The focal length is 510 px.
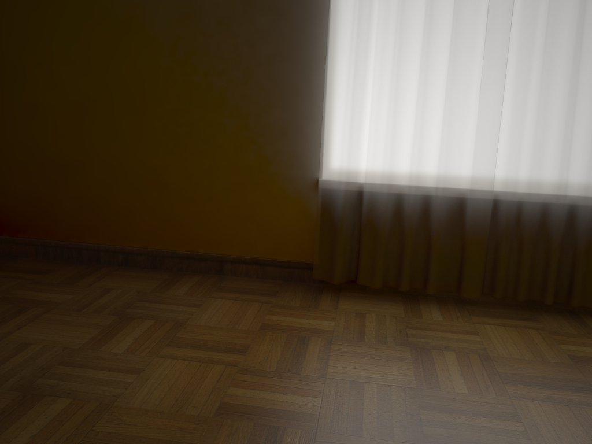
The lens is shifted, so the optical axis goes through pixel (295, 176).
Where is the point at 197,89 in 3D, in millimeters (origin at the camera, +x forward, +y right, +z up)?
(2285, -441, 388)

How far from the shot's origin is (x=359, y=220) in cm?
220

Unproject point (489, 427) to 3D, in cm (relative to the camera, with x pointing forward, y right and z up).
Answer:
(128, 49, -63)

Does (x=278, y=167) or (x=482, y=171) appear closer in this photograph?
(x=482, y=171)

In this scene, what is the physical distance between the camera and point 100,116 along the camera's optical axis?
7.77 ft

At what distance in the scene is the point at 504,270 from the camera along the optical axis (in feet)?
6.86

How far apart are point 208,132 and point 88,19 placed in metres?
0.75

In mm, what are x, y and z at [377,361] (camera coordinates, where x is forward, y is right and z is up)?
(1602, 255, -582)

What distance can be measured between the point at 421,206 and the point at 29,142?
184 centimetres

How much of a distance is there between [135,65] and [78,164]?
0.55 metres

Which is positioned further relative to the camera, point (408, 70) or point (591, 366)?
point (408, 70)

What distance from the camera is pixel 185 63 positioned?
2278 millimetres

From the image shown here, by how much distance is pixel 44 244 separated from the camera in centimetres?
248

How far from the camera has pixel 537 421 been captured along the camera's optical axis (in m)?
1.32

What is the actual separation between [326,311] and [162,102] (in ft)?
3.86

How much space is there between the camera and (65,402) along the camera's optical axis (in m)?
1.31

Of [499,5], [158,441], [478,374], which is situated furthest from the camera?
[499,5]

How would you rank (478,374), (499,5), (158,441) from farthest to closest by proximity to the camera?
(499,5)
(478,374)
(158,441)

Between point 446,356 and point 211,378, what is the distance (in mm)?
757

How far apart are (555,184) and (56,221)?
7.33 ft

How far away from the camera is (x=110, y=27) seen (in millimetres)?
2309

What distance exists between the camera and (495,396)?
1.43m

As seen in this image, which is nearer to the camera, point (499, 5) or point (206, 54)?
point (499, 5)
